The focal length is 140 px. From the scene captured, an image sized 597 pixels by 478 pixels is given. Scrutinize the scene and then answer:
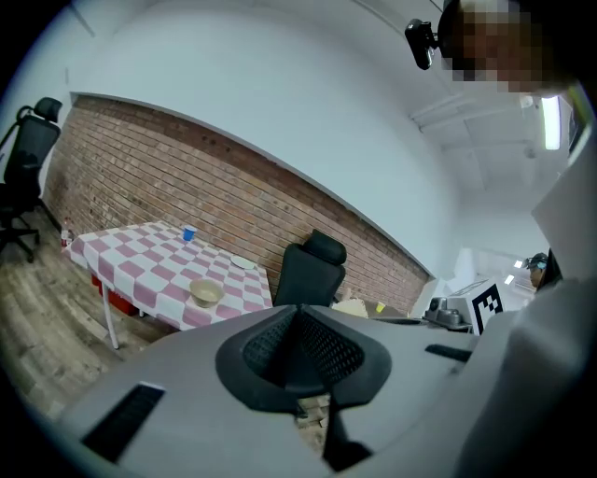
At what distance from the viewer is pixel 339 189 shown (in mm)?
956

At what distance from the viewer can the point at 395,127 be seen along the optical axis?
3.290 ft

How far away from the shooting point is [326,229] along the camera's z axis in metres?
1.137

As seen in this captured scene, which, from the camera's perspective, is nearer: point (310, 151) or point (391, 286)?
point (310, 151)

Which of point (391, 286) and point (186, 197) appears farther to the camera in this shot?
point (391, 286)

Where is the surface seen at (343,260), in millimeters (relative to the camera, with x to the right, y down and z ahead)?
(345, 169, 1059)

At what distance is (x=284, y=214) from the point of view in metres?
1.016

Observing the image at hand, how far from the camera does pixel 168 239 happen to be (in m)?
0.612

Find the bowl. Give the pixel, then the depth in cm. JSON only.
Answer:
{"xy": [204, 291], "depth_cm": 42.3}

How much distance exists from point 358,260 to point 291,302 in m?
0.768

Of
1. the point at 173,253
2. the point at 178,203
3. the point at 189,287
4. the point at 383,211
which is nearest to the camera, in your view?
the point at 189,287

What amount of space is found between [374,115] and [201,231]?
169.0 centimetres

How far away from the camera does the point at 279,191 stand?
975mm

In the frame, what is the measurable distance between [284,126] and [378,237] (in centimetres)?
127.4

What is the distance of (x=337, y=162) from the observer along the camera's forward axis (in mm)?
915

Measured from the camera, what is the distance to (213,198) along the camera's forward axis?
0.850 meters

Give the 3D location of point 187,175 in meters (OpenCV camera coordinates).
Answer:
(-0.759, -0.435, 0.766)

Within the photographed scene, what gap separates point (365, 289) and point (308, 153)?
1423 mm
